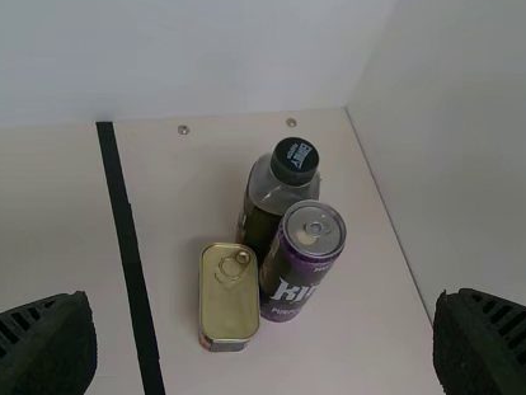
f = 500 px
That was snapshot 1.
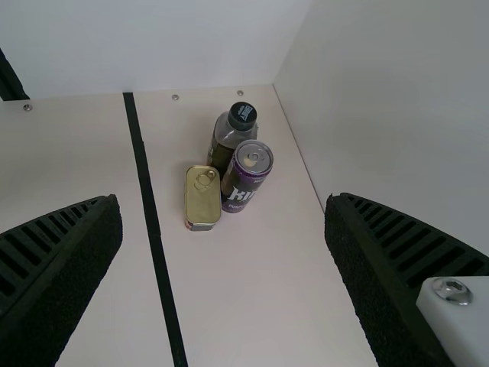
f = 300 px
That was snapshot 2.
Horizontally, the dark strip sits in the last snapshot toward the left.
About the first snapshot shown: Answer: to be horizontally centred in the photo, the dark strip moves right.
